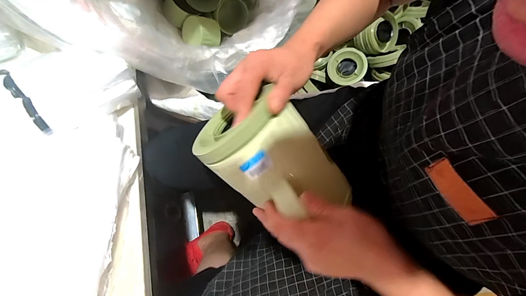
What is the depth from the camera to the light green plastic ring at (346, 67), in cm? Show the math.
Edge pixels: (326, 66), (368, 66)
Actual size parallel to the image plane ~ 15.1 cm
Size in pixels = 368 - 326 = 42 px
Focal length ~ 260 px
Distance from the camera = focal length * actual size / size in pixels = 260 * 15.1 / 42 = 93.5 cm
